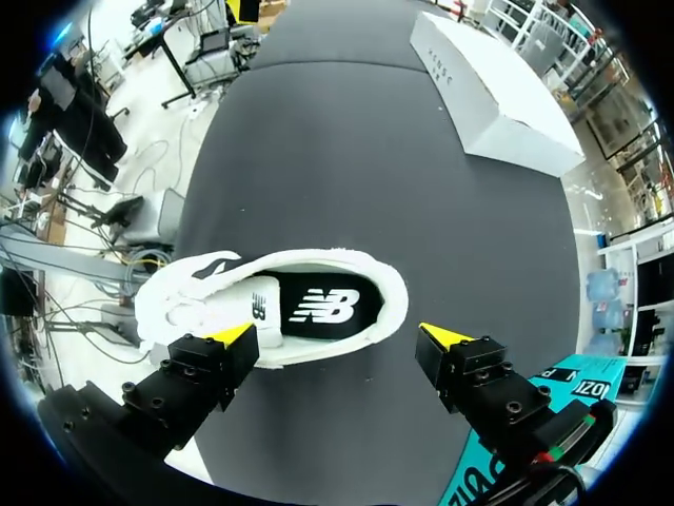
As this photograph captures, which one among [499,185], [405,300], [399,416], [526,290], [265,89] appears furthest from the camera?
[265,89]

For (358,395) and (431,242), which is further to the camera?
(431,242)

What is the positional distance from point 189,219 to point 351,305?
0.770 feet

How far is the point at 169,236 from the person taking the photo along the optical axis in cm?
75.0

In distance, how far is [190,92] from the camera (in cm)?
116.3

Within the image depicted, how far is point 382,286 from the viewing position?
13.6 centimetres

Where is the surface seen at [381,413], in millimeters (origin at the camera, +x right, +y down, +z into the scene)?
(51, 195, 207)

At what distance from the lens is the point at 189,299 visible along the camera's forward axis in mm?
162

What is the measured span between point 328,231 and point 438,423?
28.9 cm

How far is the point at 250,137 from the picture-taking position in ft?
0.898

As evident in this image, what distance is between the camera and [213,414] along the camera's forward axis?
0.196 m

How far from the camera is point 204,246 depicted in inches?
9.46

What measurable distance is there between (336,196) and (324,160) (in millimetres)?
53

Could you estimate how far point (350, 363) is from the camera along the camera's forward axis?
8.66 inches

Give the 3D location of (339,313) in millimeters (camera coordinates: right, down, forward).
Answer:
(1, 54, 182)

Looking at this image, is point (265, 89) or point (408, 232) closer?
point (408, 232)

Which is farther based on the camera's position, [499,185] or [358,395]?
[499,185]

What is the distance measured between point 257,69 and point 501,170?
0.485 metres

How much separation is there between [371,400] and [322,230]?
0.671 ft

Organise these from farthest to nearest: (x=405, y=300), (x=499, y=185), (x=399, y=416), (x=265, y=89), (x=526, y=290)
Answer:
(x=265, y=89) > (x=499, y=185) > (x=526, y=290) > (x=399, y=416) > (x=405, y=300)

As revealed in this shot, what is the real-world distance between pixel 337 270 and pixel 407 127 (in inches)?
9.56

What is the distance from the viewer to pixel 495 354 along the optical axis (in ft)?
0.199

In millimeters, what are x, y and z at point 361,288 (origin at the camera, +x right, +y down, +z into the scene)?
(19, 33, 184)
